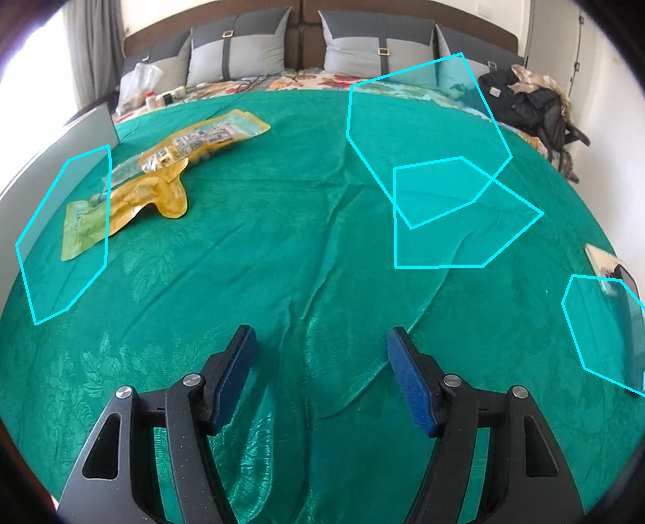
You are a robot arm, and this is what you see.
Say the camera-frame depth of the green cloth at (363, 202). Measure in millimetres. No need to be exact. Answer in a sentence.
Seen from the camera, the green cloth at (363, 202) lies at a depth of 191mm.
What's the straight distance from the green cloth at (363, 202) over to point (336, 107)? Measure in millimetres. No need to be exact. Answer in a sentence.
The Euclidean distance from the green cloth at (363, 202) to point (336, 107) measures 266mm.
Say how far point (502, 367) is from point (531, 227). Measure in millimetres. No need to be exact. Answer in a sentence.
The distance from point (502, 367) to point (531, 227) is 165mm.
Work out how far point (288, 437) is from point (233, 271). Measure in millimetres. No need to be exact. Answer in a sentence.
Measured point to point, point (288, 437) and point (233, 271) are 102mm apart.
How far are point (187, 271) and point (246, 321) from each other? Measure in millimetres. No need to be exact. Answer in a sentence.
Point (246, 321) lies at a distance from point (187, 271) of about 59mm.
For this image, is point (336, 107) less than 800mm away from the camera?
yes
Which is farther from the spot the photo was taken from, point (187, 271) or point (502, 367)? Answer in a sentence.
Of point (187, 271) and point (502, 367), the more remote from the camera is point (187, 271).
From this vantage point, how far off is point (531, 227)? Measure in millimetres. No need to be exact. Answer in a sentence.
The camera is separated from point (531, 227) by 183mm.
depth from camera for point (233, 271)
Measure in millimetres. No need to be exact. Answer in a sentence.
The camera sees point (233, 271) at a depth of 150mm.
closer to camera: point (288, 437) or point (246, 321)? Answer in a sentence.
Looking at point (288, 437) and point (246, 321), the camera sits closer to point (288, 437).
